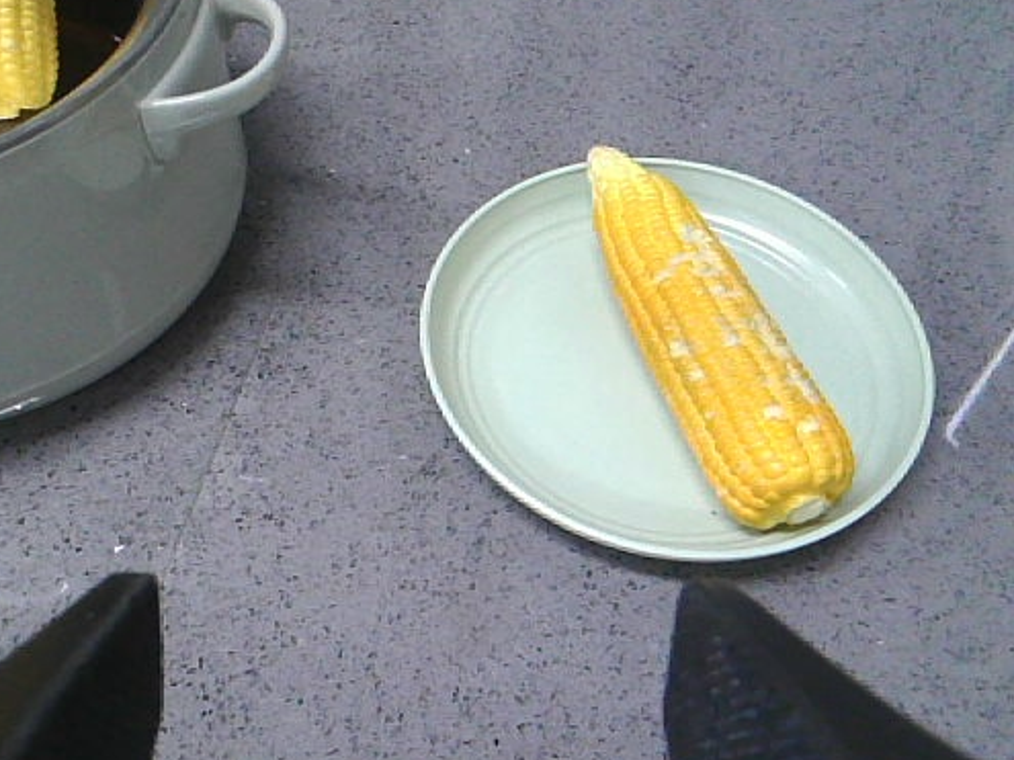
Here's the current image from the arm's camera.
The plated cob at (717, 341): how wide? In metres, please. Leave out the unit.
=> 0.047
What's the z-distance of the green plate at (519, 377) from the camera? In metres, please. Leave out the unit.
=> 0.407
